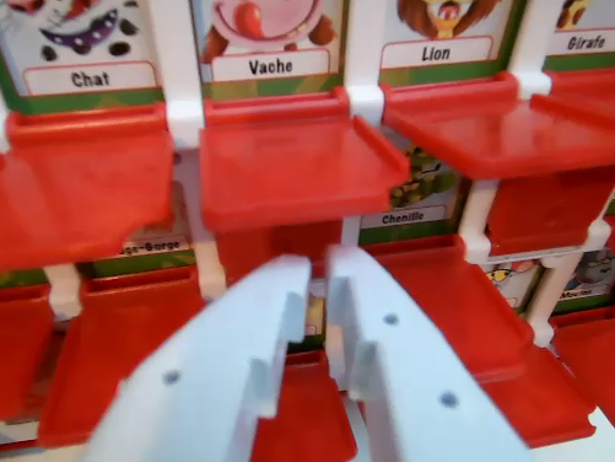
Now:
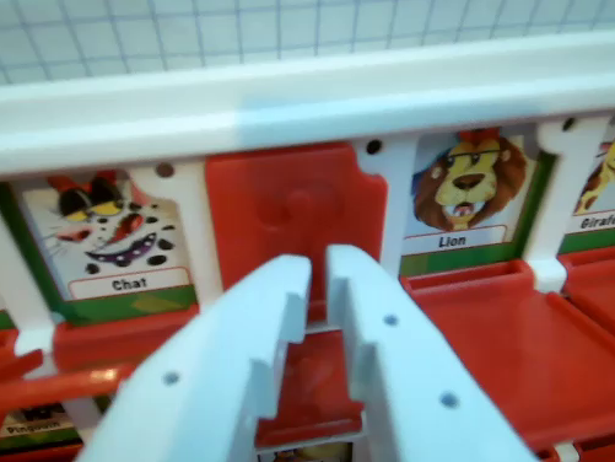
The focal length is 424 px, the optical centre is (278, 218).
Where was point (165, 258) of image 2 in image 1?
[128, 47]
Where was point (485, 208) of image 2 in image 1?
[471, 11]
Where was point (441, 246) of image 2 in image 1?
[424, 59]
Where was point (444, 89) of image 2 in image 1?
out of view
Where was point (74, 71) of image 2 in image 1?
out of view
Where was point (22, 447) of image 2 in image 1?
out of view
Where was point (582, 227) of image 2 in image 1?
[569, 48]
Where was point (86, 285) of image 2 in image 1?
[42, 76]
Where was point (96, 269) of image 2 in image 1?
[52, 55]
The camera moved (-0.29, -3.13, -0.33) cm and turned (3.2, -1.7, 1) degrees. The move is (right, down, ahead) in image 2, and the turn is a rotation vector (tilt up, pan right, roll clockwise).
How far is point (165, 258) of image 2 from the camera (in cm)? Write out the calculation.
Same point in image 1: (128, 47)
Lens distortion: small
With the camera's turn undone = (128, 47) rotated by (-3.2, 1.7, -1) degrees = (142, 78)
Shift in y = 78 - 258 = -180 px
Pixels from centre = 78 - 218 = -140 px
Depth = (focal length * move down - pixels from centre * move ahead) / shift = (424 * (-3.13) - (-140) * (-0.33)) / (-180) = (-1327.12 - 46.2) / (-180) = -1373.32 / (-180) = 7.6 cm
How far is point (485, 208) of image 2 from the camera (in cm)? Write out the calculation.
Same point in image 1: (471, 11)
Lens distortion: small
With the camera's turn undone = (471, 11) rotated by (-3.2, 1.7, -1) degrees = (478, 34)
Shift in y = 34 - 208 = -174 px
Pixels from centre = 34 - 218 = -184 px
Depth = (focal length * move down - pixels from centre * move ahead) / shift = (424 * (-3.13) - (-184) * (-0.33)) / (-174) = (-1327.12 - 60.72) / (-174) = -1387.84 / (-174) = 8.0 cm
